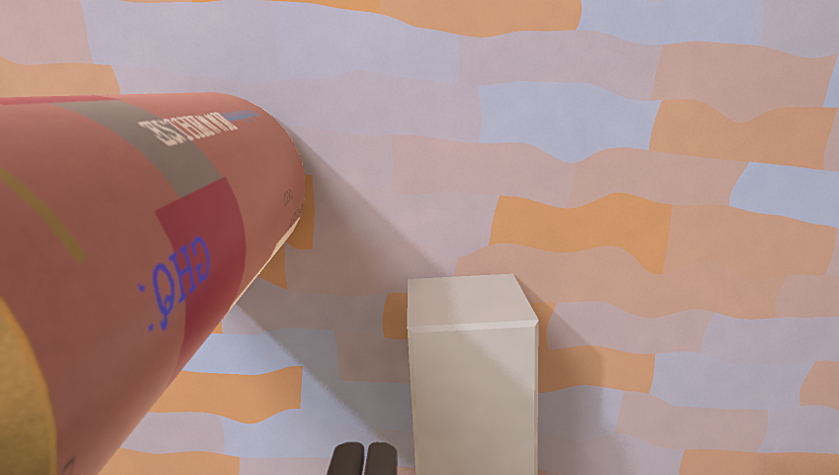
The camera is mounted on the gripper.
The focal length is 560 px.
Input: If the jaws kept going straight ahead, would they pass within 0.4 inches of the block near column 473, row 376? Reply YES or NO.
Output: NO
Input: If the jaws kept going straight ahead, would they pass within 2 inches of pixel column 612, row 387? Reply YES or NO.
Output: NO
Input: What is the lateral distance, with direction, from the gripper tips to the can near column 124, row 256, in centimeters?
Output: Left by 2.4 centimeters
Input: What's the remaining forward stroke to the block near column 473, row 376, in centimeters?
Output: Approximately 4.6 centimeters
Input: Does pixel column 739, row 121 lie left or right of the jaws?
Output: Right
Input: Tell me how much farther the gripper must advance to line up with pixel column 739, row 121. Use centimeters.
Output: Approximately 8.8 centimeters
